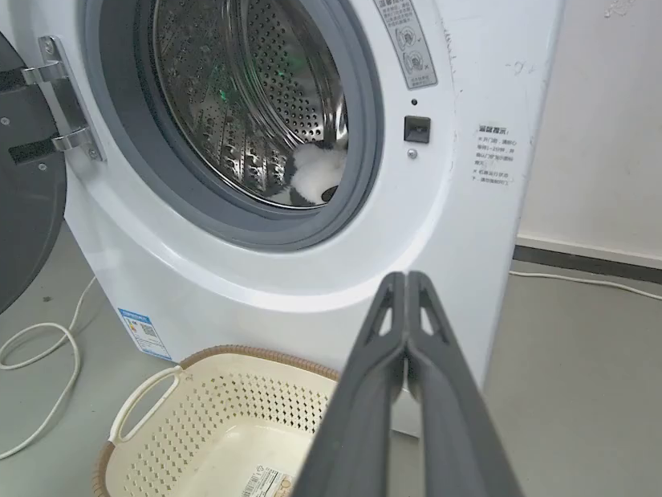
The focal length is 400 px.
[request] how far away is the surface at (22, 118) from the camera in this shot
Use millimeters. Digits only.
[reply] 463
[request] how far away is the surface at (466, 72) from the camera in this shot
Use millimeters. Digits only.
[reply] 272
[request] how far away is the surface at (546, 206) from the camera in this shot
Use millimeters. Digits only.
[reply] 813
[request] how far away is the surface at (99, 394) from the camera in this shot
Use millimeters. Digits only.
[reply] 747
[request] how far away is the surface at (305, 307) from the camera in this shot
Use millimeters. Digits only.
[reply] 503
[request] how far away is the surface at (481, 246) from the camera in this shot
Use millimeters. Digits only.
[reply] 340
